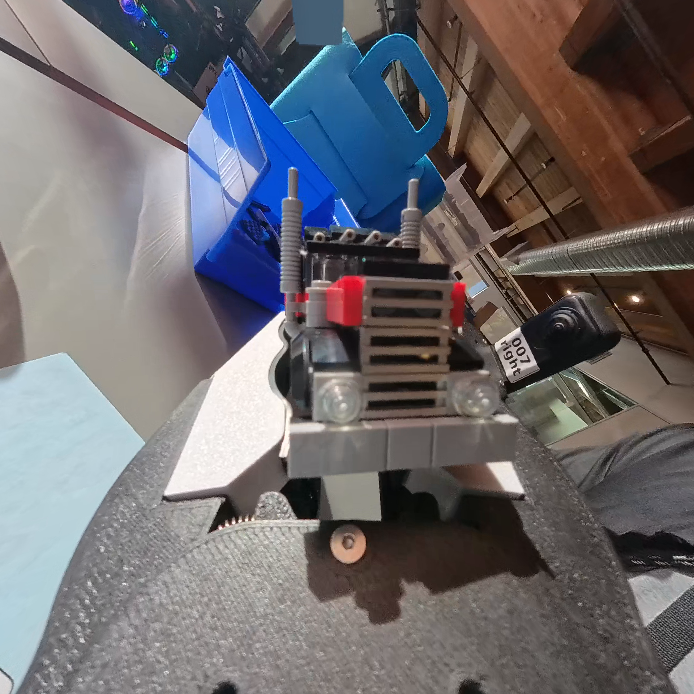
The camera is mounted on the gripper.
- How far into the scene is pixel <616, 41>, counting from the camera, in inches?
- The camera is 103.7 inches from pixel <616, 41>.
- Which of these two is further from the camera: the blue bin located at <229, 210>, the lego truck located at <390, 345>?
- The blue bin, I'd say.
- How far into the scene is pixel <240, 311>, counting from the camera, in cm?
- It's about 25.1 centimetres away.
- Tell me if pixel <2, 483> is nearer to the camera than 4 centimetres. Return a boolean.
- false
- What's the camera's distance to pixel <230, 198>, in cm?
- It's 21.4 centimetres away.
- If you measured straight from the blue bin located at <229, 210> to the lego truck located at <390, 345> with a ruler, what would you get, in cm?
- About 20.2 centimetres.
